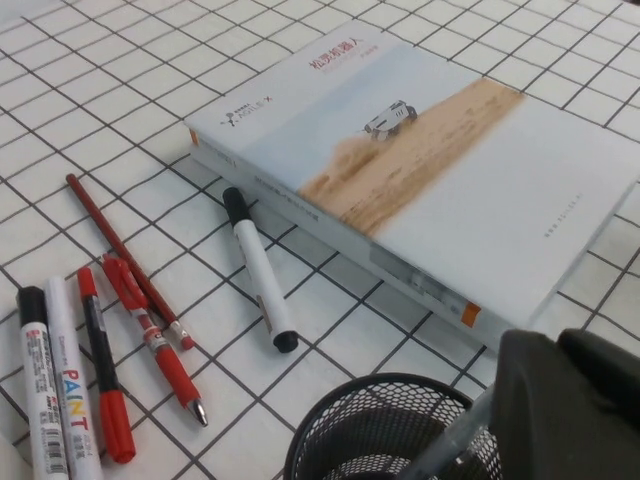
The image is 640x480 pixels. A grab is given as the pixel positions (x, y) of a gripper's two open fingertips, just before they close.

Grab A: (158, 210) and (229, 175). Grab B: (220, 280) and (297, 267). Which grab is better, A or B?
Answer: B

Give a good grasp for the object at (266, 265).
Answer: [[229, 273], [283, 260]]

